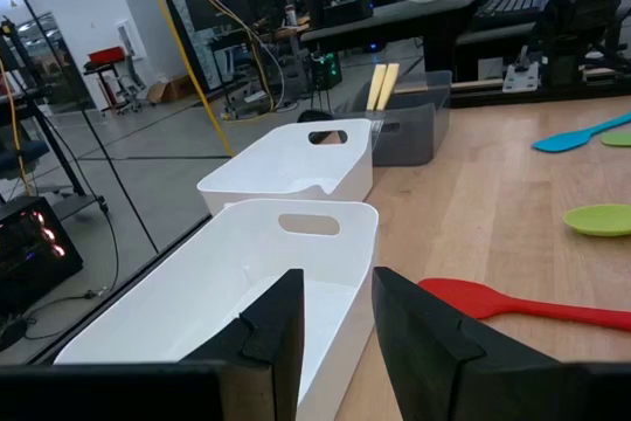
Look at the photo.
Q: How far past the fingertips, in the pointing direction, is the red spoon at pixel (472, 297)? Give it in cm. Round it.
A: around 15cm
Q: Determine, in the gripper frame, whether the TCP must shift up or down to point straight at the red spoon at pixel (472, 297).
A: down
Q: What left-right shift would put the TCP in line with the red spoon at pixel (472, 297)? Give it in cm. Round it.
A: right: 12cm
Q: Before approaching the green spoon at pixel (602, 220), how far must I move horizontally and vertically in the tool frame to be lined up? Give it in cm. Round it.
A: right: 24cm and down: 6cm
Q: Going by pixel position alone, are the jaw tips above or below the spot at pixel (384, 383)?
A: above
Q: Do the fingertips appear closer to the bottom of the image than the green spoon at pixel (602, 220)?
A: yes
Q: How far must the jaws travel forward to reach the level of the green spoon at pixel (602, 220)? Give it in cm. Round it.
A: around 20cm
